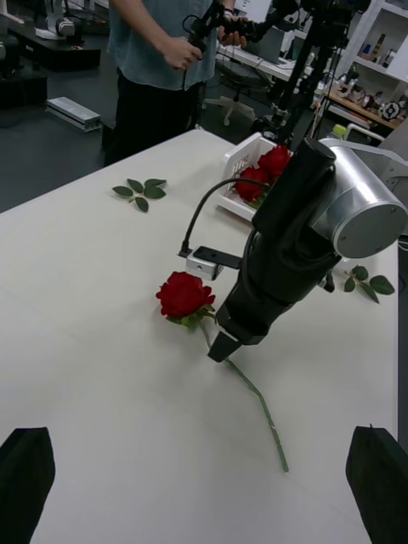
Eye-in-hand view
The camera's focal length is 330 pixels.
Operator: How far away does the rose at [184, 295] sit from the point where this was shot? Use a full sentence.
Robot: From where the picture was taken, the rose at [184, 295] is about 48.7 cm away.
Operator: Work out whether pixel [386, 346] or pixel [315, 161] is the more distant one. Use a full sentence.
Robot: Measured from the camera, the farther of pixel [386, 346] and pixel [315, 161] is pixel [386, 346].
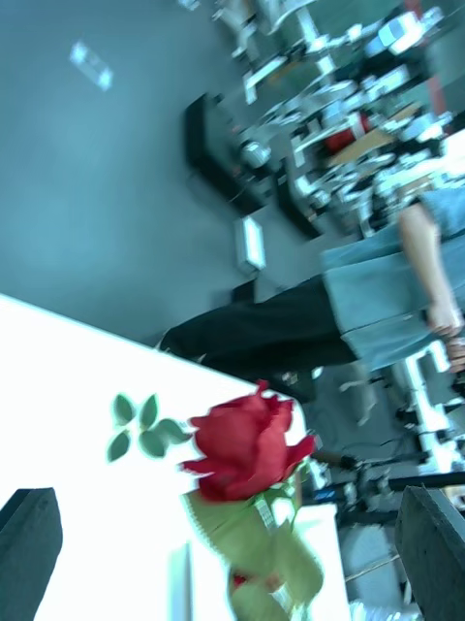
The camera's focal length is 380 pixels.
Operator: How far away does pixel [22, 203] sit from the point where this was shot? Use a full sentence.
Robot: From where the picture was taken, pixel [22, 203] is about 137.8 cm away.
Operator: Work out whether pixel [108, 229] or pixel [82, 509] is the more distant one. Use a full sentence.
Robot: Measured from the camera, the farther of pixel [108, 229] and pixel [82, 509] is pixel [108, 229].
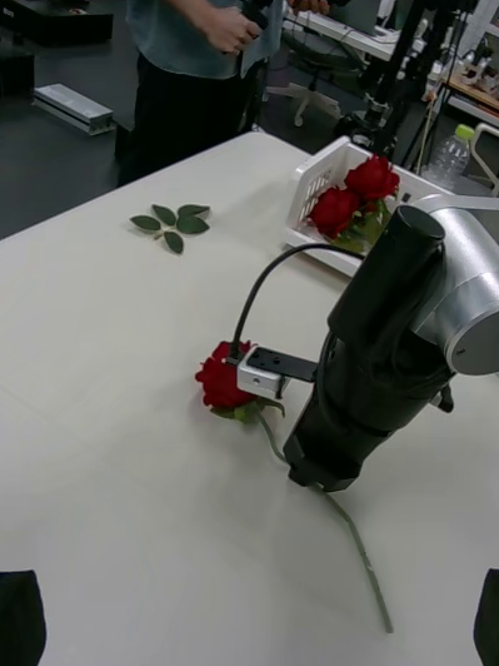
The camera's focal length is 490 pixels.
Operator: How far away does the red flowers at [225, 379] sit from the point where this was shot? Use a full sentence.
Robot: From where the picture was taken, the red flowers at [225, 379] is about 48.8 cm away.
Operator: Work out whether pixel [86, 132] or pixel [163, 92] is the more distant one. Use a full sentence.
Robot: Measured from the camera, the farther of pixel [86, 132] and pixel [163, 92] is pixel [86, 132].
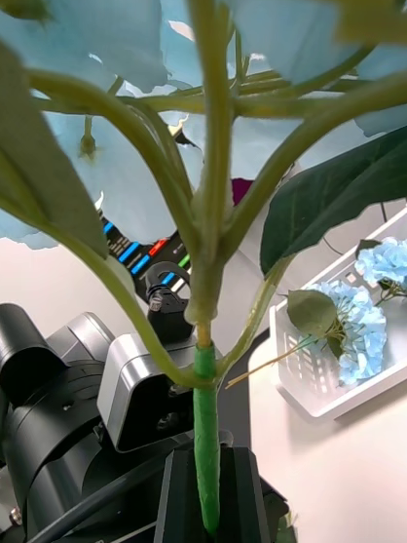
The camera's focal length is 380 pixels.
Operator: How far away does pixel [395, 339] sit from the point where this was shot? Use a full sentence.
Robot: From where the picture was taken, pixel [395, 339] is about 66.7 cm away.
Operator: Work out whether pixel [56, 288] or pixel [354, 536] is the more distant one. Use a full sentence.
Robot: Measured from the camera, the farther of pixel [56, 288] and pixel [354, 536] is pixel [56, 288].
